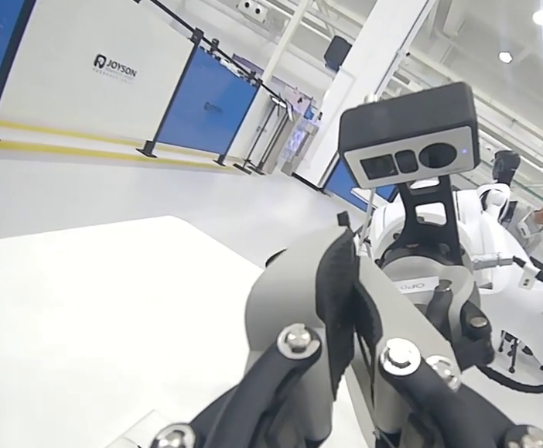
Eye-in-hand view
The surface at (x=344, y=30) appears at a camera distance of 5.3m.
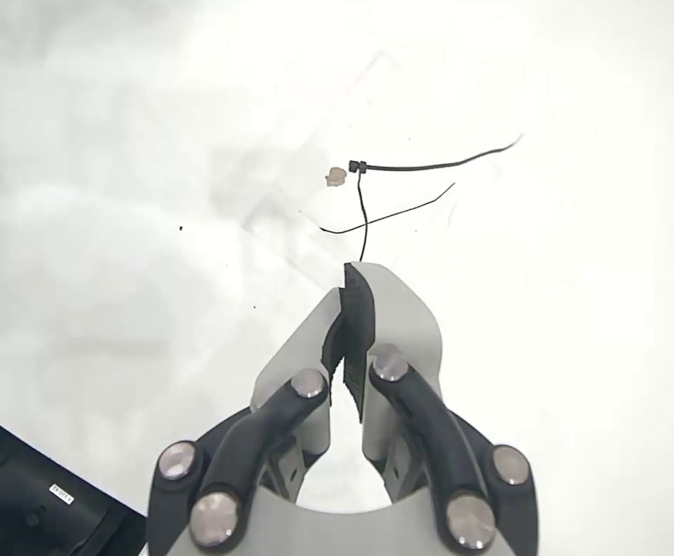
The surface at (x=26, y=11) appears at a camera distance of 0.2m.
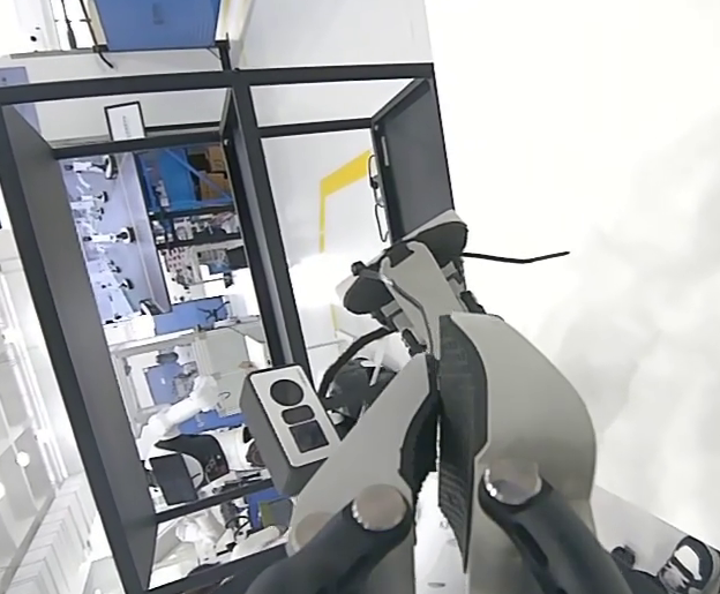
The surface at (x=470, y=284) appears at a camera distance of 0.6m.
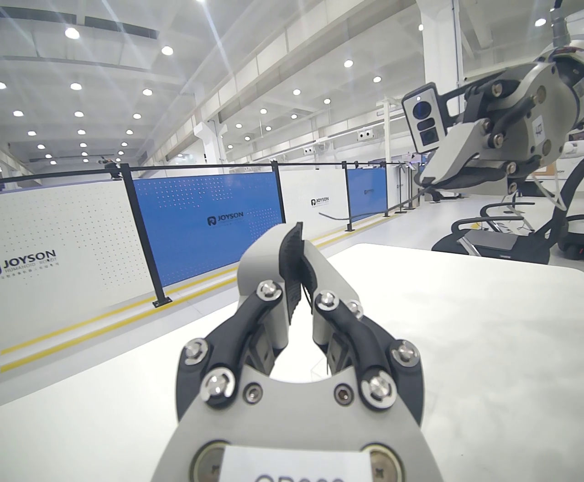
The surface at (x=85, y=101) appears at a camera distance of 4.2m.
